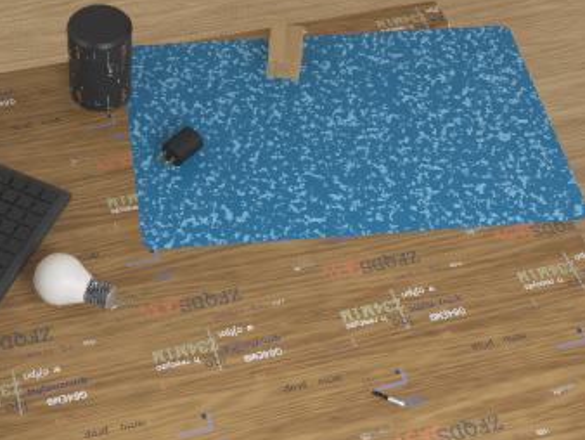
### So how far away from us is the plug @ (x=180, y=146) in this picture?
4.2 ft

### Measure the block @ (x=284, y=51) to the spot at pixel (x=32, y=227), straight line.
1.3 ft

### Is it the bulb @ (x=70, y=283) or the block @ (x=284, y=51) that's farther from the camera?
the block

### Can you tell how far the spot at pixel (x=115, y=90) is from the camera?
4.3 ft

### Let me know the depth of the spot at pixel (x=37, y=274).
3.7 ft

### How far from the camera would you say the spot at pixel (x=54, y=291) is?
3.7 ft

